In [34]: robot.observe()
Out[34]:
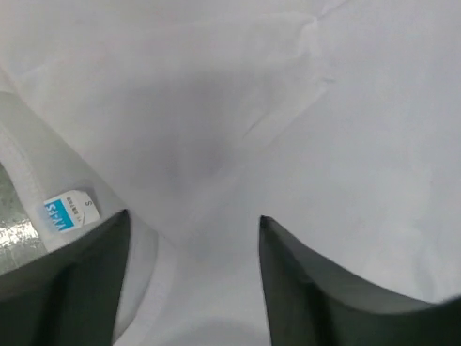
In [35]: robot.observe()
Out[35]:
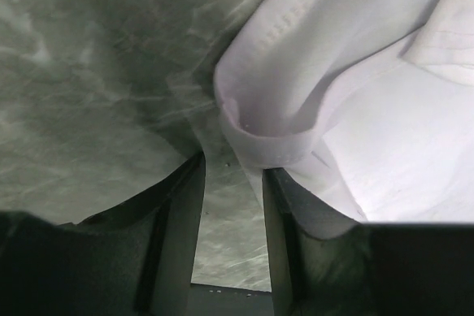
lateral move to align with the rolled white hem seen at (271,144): 1.7 cm to the right.
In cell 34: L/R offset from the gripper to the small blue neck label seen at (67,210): 8.4 cm to the left.
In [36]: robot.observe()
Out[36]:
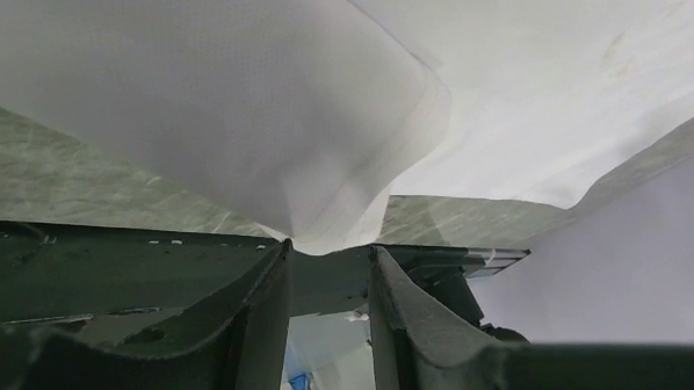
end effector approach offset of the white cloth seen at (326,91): 3.8 cm.
